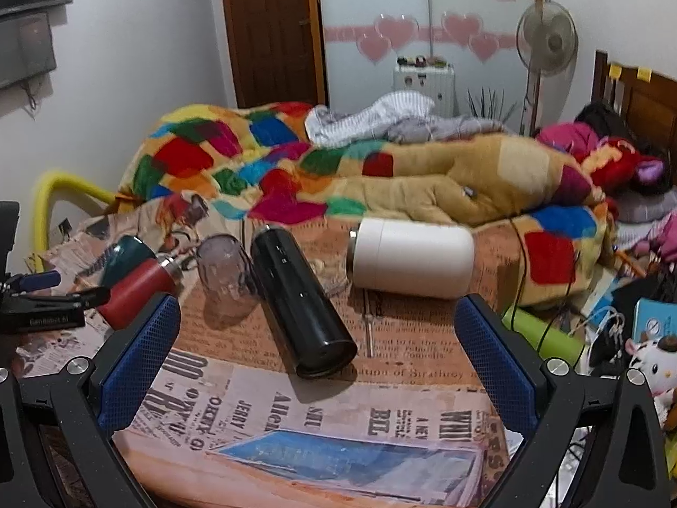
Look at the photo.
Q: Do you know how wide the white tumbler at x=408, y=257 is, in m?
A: My estimate is 0.081 m.
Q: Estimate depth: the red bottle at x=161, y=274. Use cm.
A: Close to 38.5 cm.
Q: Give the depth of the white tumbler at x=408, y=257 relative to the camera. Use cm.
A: Close to 33.2 cm.
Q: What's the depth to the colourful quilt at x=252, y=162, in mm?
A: Depth: 972 mm.
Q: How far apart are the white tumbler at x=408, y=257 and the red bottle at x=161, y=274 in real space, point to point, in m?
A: Estimated: 0.304 m.
